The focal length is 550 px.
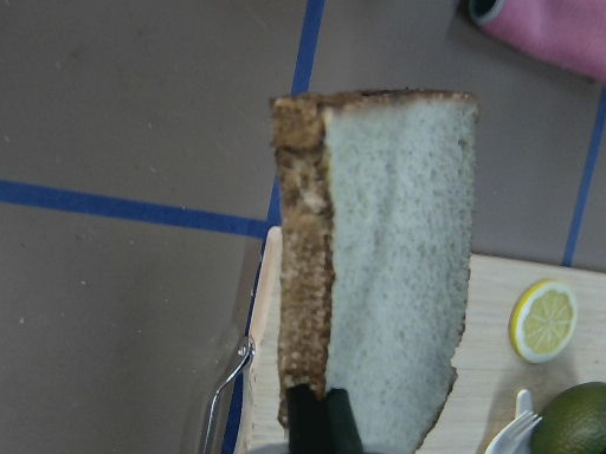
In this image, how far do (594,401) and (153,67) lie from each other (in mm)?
350

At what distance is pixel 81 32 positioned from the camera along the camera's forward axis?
24.3 centimetres

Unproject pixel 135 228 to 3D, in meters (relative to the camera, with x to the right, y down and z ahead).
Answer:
(-0.083, 0.001, 0.270)

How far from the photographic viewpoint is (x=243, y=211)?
29.3 centimetres

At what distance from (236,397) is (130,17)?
0.207 meters

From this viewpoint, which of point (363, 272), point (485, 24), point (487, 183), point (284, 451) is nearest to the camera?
point (284, 451)

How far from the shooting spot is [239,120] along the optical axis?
0.929ft

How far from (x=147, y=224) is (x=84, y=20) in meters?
0.098

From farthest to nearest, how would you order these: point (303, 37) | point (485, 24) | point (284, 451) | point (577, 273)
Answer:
point (577, 273)
point (485, 24)
point (303, 37)
point (284, 451)

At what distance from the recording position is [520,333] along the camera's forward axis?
1.227ft

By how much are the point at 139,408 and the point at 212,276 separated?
80 mm

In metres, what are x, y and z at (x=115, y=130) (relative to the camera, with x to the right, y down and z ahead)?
(-0.089, -0.046, 0.257)

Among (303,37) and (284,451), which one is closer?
(284,451)

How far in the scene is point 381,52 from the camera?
1.022ft

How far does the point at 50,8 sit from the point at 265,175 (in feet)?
0.420

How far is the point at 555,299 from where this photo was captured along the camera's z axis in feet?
1.251

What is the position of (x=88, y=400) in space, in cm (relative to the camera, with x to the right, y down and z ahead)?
(-10.9, 8.8, 27.5)

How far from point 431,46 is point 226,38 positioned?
0.410 ft

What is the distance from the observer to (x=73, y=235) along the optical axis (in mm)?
258

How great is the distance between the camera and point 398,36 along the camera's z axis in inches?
12.36

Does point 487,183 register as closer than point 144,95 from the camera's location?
No

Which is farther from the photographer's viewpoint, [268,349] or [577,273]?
[577,273]

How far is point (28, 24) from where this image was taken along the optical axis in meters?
0.233
